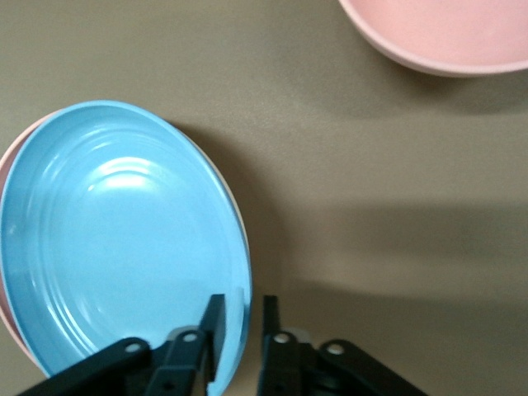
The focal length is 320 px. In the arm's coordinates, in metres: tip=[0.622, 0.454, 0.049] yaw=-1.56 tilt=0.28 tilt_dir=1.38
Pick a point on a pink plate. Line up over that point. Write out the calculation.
Pink plate: pixel (446, 37)
Spot straight below the gripper: (245, 314)
Error right in the picture ≈ 0.102 m
Error up in the picture ≈ 0.142 m
Picture right, in the arm's axes = (cos(yaw), sin(yaw)) = (cos(-1.56), sin(-1.56)) = (0.011, -1.000)
Picture up, in the arm's axes = (-sin(yaw), cos(yaw)) = (1.000, 0.011)
Move = error right × picture right + error up × picture up = 0.102 × (0.011, -1.000) + 0.142 × (1.000, 0.011) = (0.143, -0.100) m
Goal = tip + move = (0.622, 0.454) + (0.143, -0.100) = (0.765, 0.354) m
Distance to move = √(0.143² + (-0.100)²) = 0.174 m
Lined up before the move (within 0.02 m)? 0.174 ≥ 0.02, so no
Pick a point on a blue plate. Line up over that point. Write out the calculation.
Blue plate: pixel (121, 228)
Spot straight below the gripper: (245, 314)
Error right in the picture ≈ -0.091 m
Error up in the picture ≈ 0.039 m
Picture right, in the arm's axes = (cos(yaw), sin(yaw)) = (cos(-1.56), sin(-1.56)) = (0.011, -1.000)
Picture up, in the arm's axes = (-sin(yaw), cos(yaw)) = (1.000, 0.011)
Move = error right × picture right + error up × picture up = -0.091 × (0.011, -1.000) + 0.039 × (1.000, 0.011) = (0.038, 0.091) m
Goal = tip + move = (0.622, 0.454) + (0.038, 0.091) = (0.660, 0.545) m
Distance to move = √(0.038² + 0.091²) = 0.099 m
Lined up before the move (within 0.02 m)? 0.099 ≥ 0.02, so no
